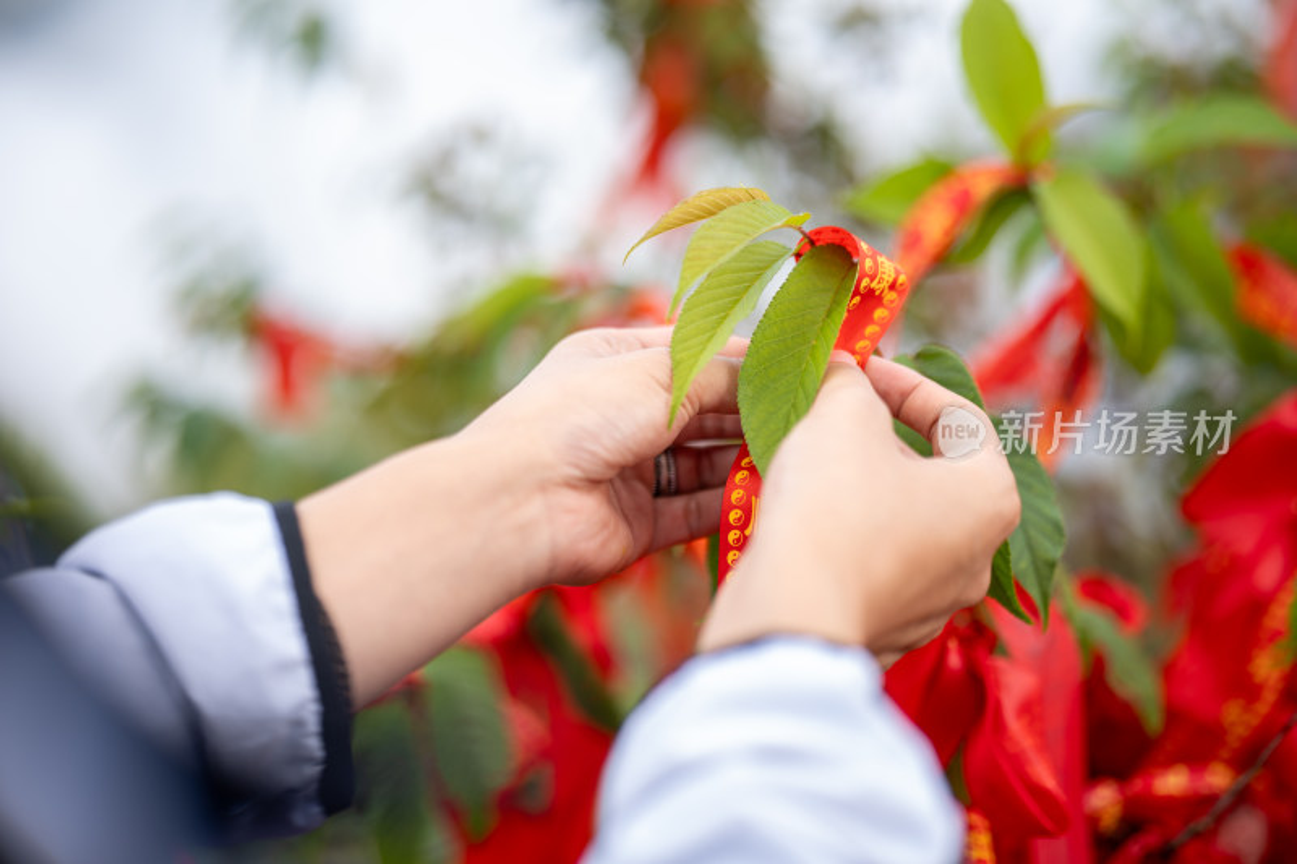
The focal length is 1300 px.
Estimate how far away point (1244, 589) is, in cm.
74.7
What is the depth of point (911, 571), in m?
0.435
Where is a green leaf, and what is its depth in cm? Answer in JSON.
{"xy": [965, 388], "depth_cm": 53.1}
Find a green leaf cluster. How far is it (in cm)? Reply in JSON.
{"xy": [736, 295], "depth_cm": 47.5}
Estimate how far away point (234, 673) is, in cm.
51.2
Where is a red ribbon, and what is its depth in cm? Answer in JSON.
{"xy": [851, 339], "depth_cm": 50.5}
